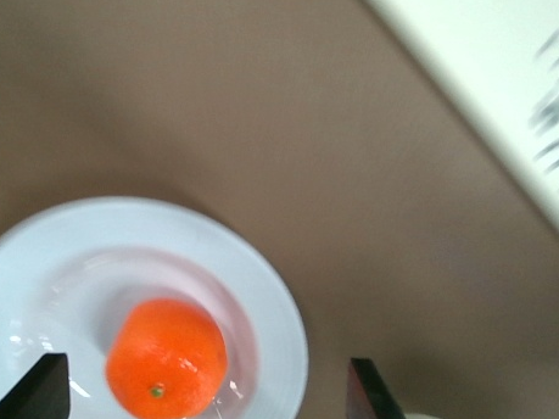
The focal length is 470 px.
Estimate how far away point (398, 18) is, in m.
0.260
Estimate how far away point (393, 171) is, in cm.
28.3
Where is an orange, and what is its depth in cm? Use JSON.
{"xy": [166, 364], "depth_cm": 24.8}
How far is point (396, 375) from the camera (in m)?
0.320
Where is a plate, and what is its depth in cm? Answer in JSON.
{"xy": [55, 288], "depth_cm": 29.5}
